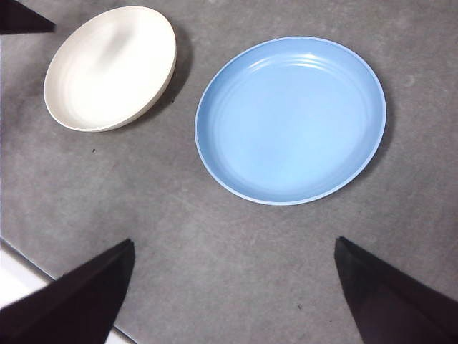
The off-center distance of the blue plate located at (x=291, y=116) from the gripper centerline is 0.064 m to the right.
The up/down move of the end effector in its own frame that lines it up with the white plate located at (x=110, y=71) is 0.037 m up.
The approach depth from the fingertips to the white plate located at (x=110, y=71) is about 0.379 m.
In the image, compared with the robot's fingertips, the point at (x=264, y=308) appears lower.
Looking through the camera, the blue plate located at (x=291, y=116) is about 0.364 m away.
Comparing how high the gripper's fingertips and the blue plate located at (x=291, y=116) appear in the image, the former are lower.
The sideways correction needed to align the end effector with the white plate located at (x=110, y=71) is 0.177 m to the left.
